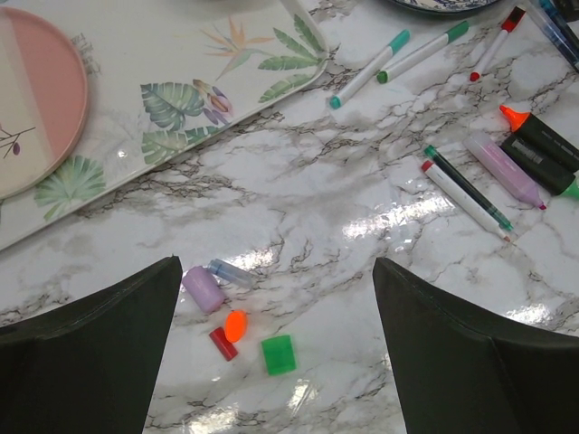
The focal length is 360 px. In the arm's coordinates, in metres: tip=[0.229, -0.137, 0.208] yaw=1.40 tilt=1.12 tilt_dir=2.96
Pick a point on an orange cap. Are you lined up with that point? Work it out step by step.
Orange cap: at (236, 323)
Going straight down, the gripper lands at: (282, 290)
Offset right in the image ≈ -0.040 m
Offset up in the image ≈ -0.029 m
Image right, in the arm's axes = (cos(yaw), sin(yaw)) = (cos(1.40), sin(1.40)) = (0.170, 0.985)
Image up, in the arm's axes = (-sin(yaw), cos(yaw)) = (-0.985, 0.170)
Move = offset right × image right + offset up × image up = -0.040 × (0.170, 0.985) + (-0.029) × (-0.985, 0.170) = (0.022, -0.044) m
Goal = tip + move = (0.229, -0.137) + (0.022, -0.044) = (0.251, -0.181) m
Length of the move = √(0.022² + (-0.044)²) = 0.049 m
Lined up (within 0.02 m)? 0.049 ≥ 0.02, so no
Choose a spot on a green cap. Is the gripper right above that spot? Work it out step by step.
Green cap: at (278, 348)
Going straight down, the gripper lands at: (282, 290)
Offset right in the image ≈ -0.003 m
Offset up in the image ≈ -0.051 m
Image right, in the arm's axes = (cos(yaw), sin(yaw)) = (cos(1.40), sin(1.40)) = (0.170, 0.985)
Image up, in the arm's axes = (-sin(yaw), cos(yaw)) = (-0.985, 0.170)
Move = offset right × image right + offset up × image up = -0.003 × (0.170, 0.985) + (-0.051) × (-0.985, 0.170) = (0.050, -0.012) m
Goal = tip + move = (0.229, -0.137) + (0.050, -0.012) = (0.279, -0.149) m
Length of the move = √(0.050² + (-0.012)²) = 0.051 m
Lined up (within 0.02 m)? 0.051 ≥ 0.02, so no
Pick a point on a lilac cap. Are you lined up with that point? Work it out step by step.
Lilac cap: at (200, 282)
Going straight down, the gripper lands at: (282, 290)
Offset right in the image ≈ -0.074 m
Offset up in the image ≈ 0.006 m
Image right, in the arm's axes = (cos(yaw), sin(yaw)) = (cos(1.40), sin(1.40)) = (0.170, 0.985)
Image up, in the arm's axes = (-sin(yaw), cos(yaw)) = (-0.985, 0.170)
Move = offset right × image right + offset up × image up = -0.074 × (0.170, 0.985) + 0.006 × (-0.985, 0.170) = (-0.018, -0.072) m
Goal = tip + move = (0.229, -0.137) + (-0.018, -0.072) = (0.211, -0.209) m
Length of the move = √((-0.018)² + (-0.072)²) = 0.074 m
Lined up (within 0.02 m)? 0.074 ≥ 0.02, so no
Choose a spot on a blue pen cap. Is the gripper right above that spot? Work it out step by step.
Blue pen cap: at (218, 267)
Going straight down, the gripper lands at: (282, 290)
Offset right in the image ≈ -0.059 m
Offset up in the image ≈ 0.021 m
Image right, in the arm's axes = (cos(yaw), sin(yaw)) = (cos(1.40), sin(1.40)) = (0.170, 0.985)
Image up, in the arm's axes = (-sin(yaw), cos(yaw)) = (-0.985, 0.170)
Move = offset right × image right + offset up × image up = -0.059 × (0.170, 0.985) + 0.021 × (-0.985, 0.170) = (-0.031, -0.055) m
Goal = tip + move = (0.229, -0.137) + (-0.031, -0.055) = (0.198, -0.192) m
Length of the move = √((-0.031)² + (-0.055)²) = 0.063 m
Lined up (within 0.02 m)? 0.063 ≥ 0.02, so no
